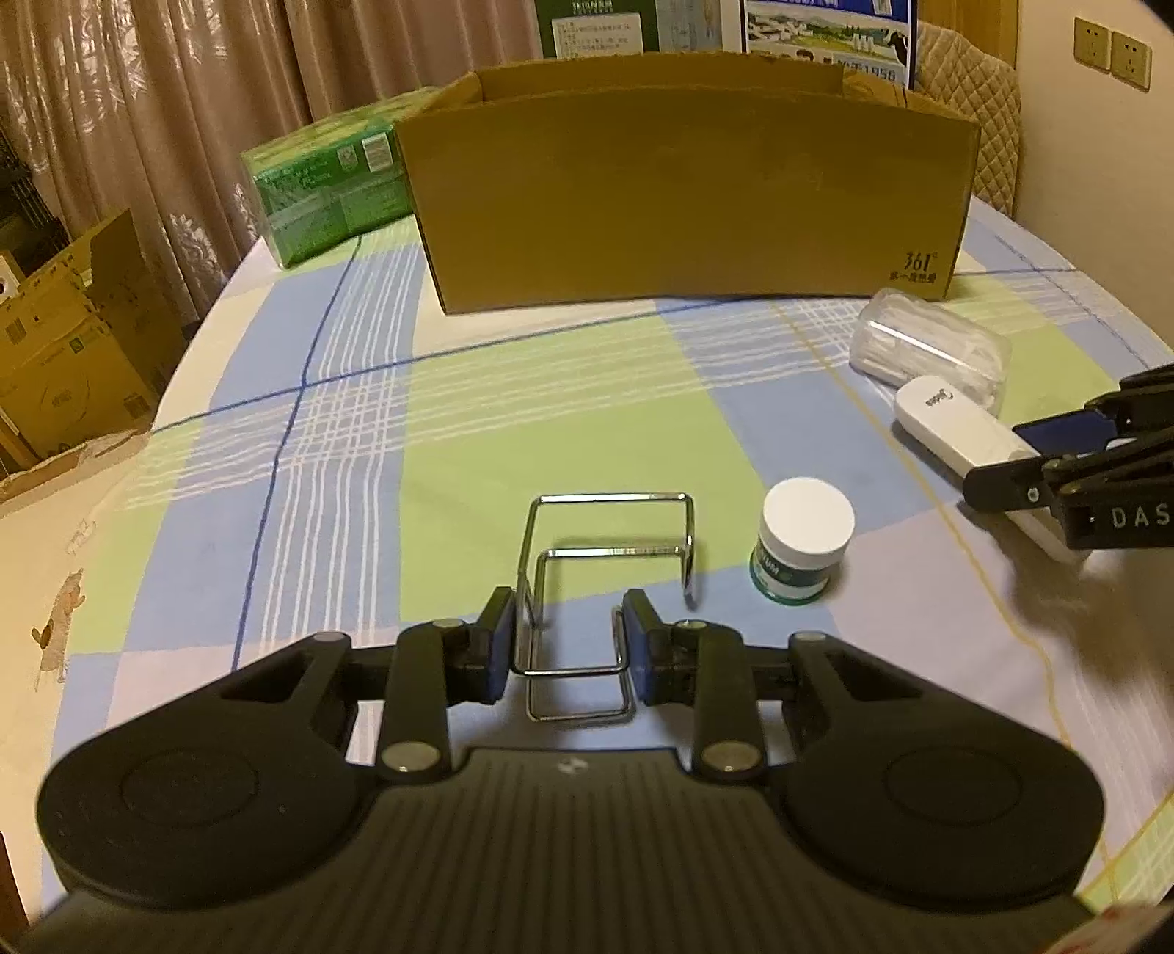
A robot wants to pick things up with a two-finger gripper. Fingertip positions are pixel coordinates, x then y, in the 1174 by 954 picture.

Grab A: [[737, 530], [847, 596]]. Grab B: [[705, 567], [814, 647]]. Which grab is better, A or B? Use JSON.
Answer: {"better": "A", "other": "slips"}

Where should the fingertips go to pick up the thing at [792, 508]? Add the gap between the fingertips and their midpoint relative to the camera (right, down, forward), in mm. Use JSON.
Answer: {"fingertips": [[725, 533], [860, 584]], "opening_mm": 52, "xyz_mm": [77, 32, 177]}

